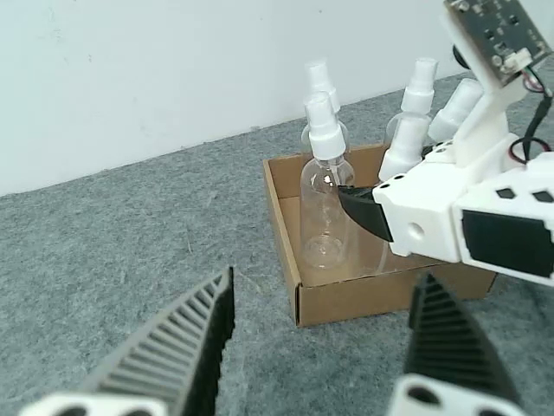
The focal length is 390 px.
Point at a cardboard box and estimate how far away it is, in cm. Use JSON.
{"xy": [330, 295], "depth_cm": 26.9}
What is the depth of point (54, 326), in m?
0.308
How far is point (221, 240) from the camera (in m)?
0.369
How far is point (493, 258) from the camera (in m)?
0.163
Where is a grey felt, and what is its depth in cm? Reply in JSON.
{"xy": [100, 249], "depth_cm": 37.0}
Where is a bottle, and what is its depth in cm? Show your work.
Position in the image: (327, 236)
Edges: (301, 181), (353, 179)
Apparent size = √((353 - 301)² + (181 - 179)²) = 52 px
Actual size ≈ 3.9 cm
Depth = focal length · actual size / apparent size = 390 · 3.9 / 52 = 29.2 cm
